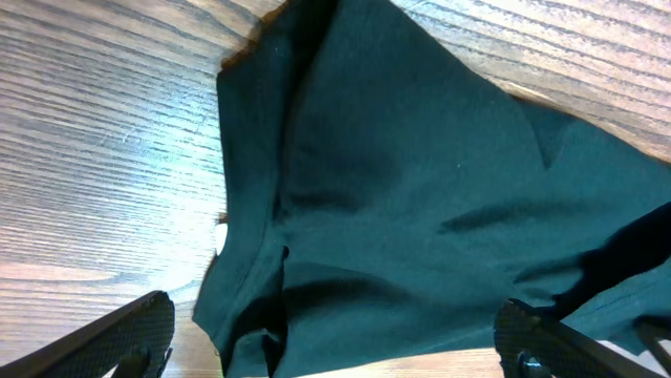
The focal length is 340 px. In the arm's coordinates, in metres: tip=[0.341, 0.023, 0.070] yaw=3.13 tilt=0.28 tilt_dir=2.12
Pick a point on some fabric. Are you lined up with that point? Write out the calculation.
Fabric: pixel (430, 194)
Where the gripper would land: (310, 161)
Gap right in the picture ~ 0.056 m
Gap up in the picture ~ -0.018 m
Picture right, in the arm's axes = (cos(yaw), sin(yaw)) = (cos(3.13), sin(3.13)) = (-1.000, 0.012)
Picture up, in the arm's axes = (-sin(yaw), cos(yaw)) = (-0.012, -1.000)
Move = gap right * picture right + gap up * picture up = 0.056 * (-1.000, 0.012) + (-0.018) * (-0.012, -1.000) = (-0.056, 0.019) m
New position = tip + move = (0.341, 0.023) + (-0.056, 0.019) = (0.285, 0.042) m
Distance to move = sqrt((-0.056)**2 + 0.019**2) = 0.059 m
Lined up (within 0.02 m)? 0.059 >= 0.02, so no
